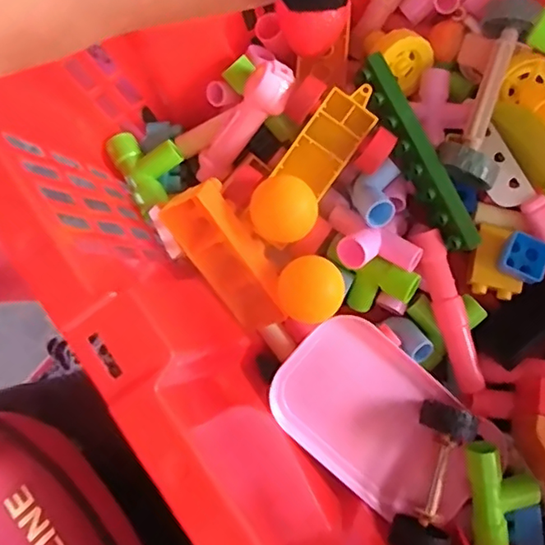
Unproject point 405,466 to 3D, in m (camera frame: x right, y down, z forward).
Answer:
(0.078, 0.109, 0.337)

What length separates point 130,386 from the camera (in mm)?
219

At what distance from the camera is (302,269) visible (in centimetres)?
31.5

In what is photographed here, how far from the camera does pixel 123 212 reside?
0.319 meters

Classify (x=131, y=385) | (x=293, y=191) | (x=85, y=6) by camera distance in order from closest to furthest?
(x=85, y=6) → (x=131, y=385) → (x=293, y=191)

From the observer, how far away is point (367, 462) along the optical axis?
33.5cm

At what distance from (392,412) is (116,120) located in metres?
0.239

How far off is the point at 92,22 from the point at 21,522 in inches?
7.58

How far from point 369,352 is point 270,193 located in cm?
10.6

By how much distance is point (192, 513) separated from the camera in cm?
21.3

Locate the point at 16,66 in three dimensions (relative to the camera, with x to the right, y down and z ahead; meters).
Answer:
(-0.098, -0.081, 0.220)

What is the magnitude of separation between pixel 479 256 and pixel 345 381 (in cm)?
11.5

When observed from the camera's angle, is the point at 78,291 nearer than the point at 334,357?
Yes

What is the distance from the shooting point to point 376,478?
33.4 centimetres

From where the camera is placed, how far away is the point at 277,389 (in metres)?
0.326

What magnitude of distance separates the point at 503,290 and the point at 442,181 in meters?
0.082

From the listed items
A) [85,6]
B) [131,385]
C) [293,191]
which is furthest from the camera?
[293,191]

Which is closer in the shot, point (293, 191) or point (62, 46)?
point (62, 46)

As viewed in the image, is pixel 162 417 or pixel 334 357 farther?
pixel 334 357

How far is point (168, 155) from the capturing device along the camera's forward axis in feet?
1.138

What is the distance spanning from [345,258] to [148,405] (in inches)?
5.61

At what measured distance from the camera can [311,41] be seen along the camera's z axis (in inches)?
12.62

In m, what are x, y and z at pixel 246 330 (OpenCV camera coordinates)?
(-0.014, 0.031, 0.336)
